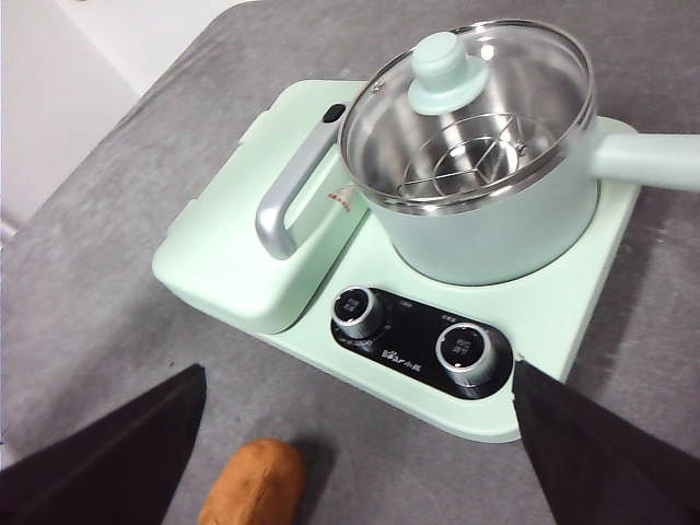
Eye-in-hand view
Q: Tell me the sideways distance I'd have to cover to line up with the knob @ (x=358, y=311). (Unit: centimeters) Format: JSON Count right as positive.
A: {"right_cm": -0.1}
Q: distance camera the knob @ (x=358, y=311)
(Unit: centimeters) Format: JSON
A: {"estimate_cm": 33.8}
